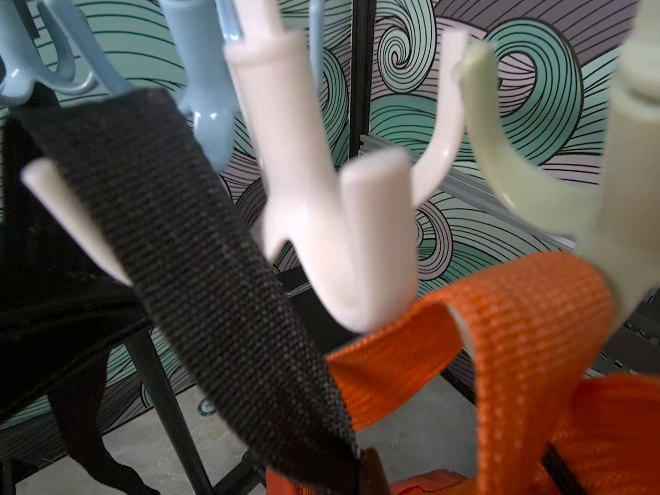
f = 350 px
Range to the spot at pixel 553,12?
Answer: 43.7 centimeters.
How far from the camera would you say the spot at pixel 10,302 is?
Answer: 9.8 centimeters.
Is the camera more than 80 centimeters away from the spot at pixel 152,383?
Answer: No.
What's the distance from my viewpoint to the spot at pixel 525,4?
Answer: 45.8 centimeters.
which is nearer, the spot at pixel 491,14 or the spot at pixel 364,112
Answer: The spot at pixel 491,14.
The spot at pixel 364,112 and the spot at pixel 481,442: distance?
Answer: 72.8 centimeters.
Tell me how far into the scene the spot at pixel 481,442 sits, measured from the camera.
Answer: 7.1 centimeters.
